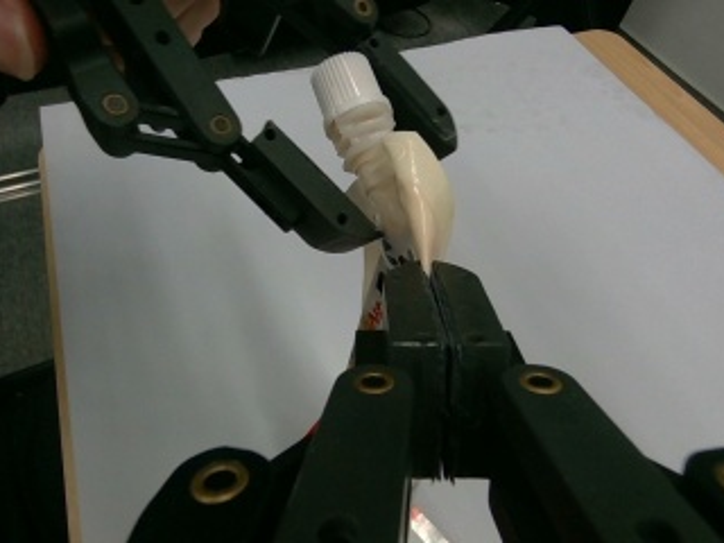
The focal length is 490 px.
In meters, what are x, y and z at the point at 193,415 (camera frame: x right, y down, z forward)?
(-0.090, 0.077, 0.267)

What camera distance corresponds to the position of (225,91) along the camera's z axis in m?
0.426

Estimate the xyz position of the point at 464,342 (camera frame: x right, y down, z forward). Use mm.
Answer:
(16, 11, 77)

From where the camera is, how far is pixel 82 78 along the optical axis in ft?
0.370

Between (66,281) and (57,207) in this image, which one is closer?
(66,281)

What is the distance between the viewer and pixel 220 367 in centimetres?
28.3

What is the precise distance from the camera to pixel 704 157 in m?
0.433

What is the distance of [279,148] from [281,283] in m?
0.195

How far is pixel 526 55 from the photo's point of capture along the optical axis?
479mm

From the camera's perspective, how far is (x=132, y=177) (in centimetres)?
36.5

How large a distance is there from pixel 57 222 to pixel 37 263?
0.861 meters

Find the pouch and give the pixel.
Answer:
[410, 209]

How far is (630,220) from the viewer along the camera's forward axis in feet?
1.182

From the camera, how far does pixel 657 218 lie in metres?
0.362

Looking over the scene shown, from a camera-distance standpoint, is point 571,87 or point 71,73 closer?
point 71,73

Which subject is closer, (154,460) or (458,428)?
(458,428)

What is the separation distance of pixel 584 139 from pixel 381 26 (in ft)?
4.309

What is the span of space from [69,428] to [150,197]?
163mm
